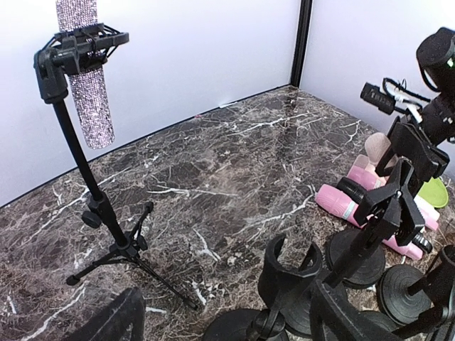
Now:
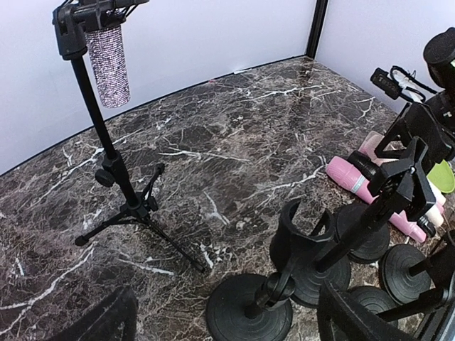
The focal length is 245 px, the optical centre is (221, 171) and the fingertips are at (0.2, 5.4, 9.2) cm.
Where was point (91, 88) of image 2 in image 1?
[74, 131]
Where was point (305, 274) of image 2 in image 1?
[300, 305]
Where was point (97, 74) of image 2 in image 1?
[80, 116]
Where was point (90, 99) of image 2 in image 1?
[73, 142]
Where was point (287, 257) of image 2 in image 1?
[275, 294]
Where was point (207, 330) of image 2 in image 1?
out of view
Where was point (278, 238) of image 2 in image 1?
[264, 275]
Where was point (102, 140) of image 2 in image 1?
[87, 182]
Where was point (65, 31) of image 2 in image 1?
[46, 75]
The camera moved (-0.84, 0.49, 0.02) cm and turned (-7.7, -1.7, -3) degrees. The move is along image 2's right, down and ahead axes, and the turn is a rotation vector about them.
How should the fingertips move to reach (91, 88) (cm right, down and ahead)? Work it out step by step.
In image 1: (74, 131)
Lens distortion: too large to triangulate
Depth by eye ≈ 17.4 cm
Right of the camera ≈ -10.7 cm
Down from the camera ≈ -6.8 cm
Offset = (right, down, depth) − fingertips = (-10.7, -6.8, 17.4) − (0.2, 5.4, 9.2) = (-10.9, -12.2, 8.2) cm
Would closing now pinch that exact spot? no
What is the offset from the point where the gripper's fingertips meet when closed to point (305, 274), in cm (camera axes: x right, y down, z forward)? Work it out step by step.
In image 1: (300, 305)
Lens distortion: too large to triangulate
Depth by eye ≈ 29.6 cm
Right of the camera ≈ 11.3 cm
Down from the camera ≈ 13.9 cm
Offset = (right, down, depth) − fingertips = (11.3, 13.9, 29.6) − (0.2, 5.4, 9.2) = (11.1, 8.5, 20.4) cm
Would closing now pinch that exact spot? no
